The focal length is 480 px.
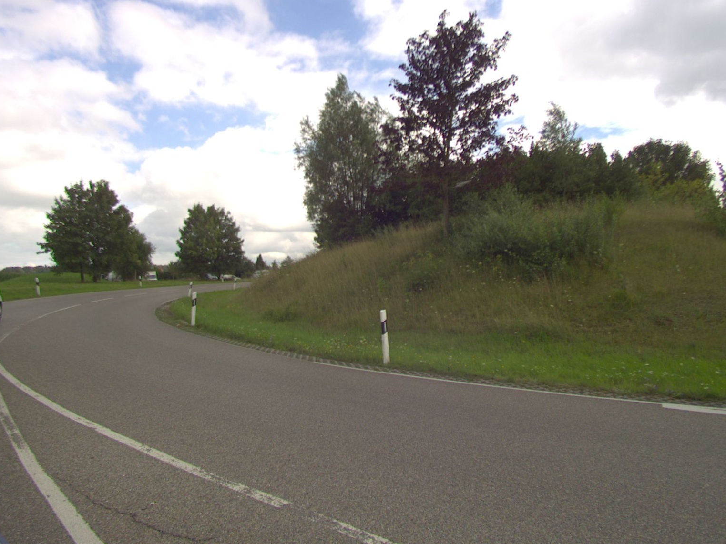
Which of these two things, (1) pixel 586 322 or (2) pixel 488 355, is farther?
(1) pixel 586 322

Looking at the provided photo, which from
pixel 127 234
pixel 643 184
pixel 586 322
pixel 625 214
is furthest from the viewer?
pixel 127 234

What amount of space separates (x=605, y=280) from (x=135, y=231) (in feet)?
169

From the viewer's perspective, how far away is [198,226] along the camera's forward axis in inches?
2589

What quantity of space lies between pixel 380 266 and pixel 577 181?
42.4 feet

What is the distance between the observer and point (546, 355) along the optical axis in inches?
415

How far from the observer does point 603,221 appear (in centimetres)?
1446

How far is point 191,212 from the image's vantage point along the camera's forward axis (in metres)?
66.9

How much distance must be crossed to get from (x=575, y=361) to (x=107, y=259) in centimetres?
4862

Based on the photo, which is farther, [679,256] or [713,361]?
[679,256]

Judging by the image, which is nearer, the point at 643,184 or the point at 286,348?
the point at 286,348

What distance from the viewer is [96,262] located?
154 ft

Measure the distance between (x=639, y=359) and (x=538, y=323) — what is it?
232 cm

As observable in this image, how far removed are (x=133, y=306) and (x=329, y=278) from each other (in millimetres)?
11564

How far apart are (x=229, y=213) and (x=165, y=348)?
64.6m

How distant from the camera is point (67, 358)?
8.62 metres

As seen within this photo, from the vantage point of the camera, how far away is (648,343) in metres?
10.7

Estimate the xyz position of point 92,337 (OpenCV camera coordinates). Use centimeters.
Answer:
(-687, 163, 1177)

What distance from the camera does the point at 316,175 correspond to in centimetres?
2638

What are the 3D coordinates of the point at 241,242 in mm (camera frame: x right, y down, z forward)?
(-18667, -4353, 72102)

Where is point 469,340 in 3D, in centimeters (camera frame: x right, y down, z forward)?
(263, 166, 1196)

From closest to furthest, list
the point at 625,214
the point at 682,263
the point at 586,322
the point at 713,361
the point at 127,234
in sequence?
the point at 713,361, the point at 586,322, the point at 682,263, the point at 625,214, the point at 127,234

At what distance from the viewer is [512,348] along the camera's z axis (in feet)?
36.6
